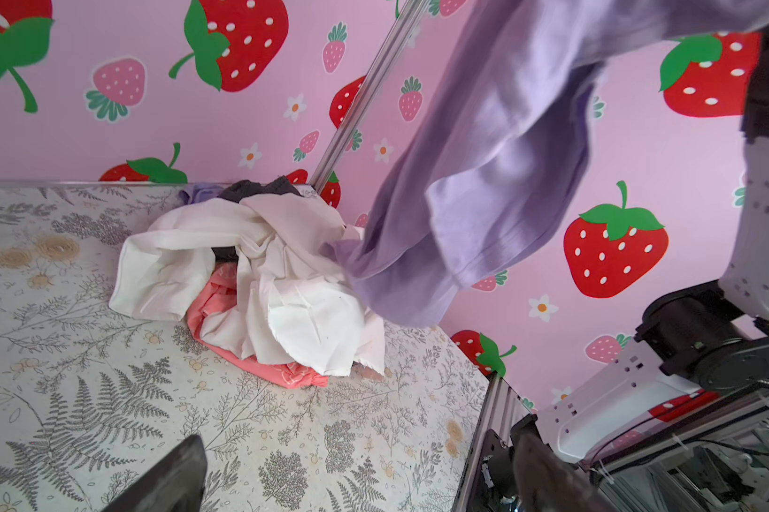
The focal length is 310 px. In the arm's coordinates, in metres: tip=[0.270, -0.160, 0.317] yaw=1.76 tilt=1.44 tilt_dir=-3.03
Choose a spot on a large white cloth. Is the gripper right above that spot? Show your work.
Large white cloth: pixel (305, 317)
Where the gripper would land: below the image
Offset right in the image ~ 0.025 m
Offset up in the image ~ 0.226 m
Image right, in the arm's axes = (cos(yaw), sin(yaw)) = (cos(1.76), sin(1.76)) = (-0.188, 0.982)
Image up, in the arm's axes = (-sin(yaw), cos(yaw)) = (-0.982, -0.188)
Move = offset right * image right + offset up * image up = 0.025 * (-0.188, 0.982) + 0.226 * (-0.982, -0.188) = (-0.227, -0.018) m
Goal = tip + move = (0.270, -0.160) + (-0.227, -0.018) = (0.043, -0.178) m
Distance to move = sqrt((-0.227)**2 + (-0.018)**2) = 0.228 m
Lined up (within 0.02 m)? 0.228 >= 0.02, so no
